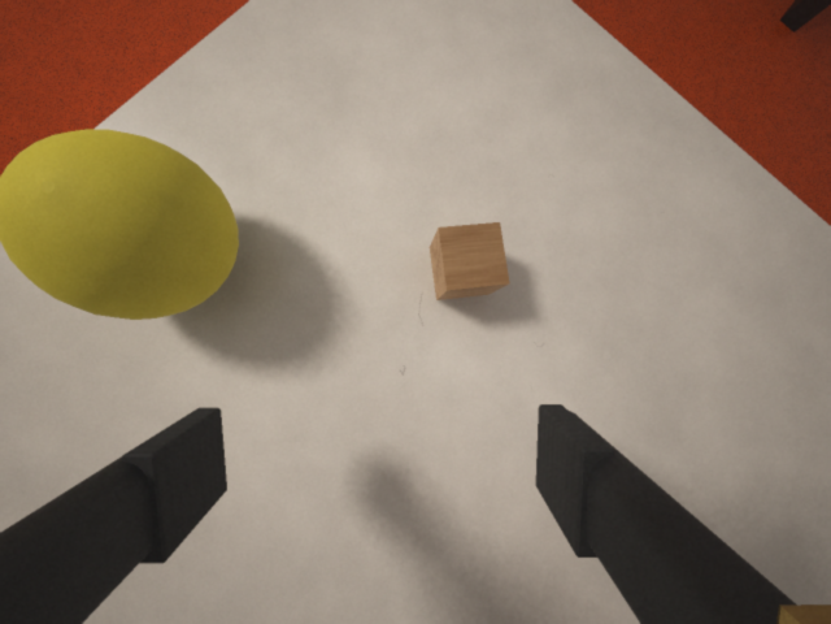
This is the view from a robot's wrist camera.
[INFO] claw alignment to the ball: left 3.0 inches, then up 2.6 inches
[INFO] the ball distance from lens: 3.7 inches
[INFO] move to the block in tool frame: right 1.3 inches, then up 2.3 inches, then forward 1.9 inches
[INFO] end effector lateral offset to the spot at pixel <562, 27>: right 3.8 inches
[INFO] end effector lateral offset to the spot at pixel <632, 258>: right 5.1 inches
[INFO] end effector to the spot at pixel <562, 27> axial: 4.6 inches
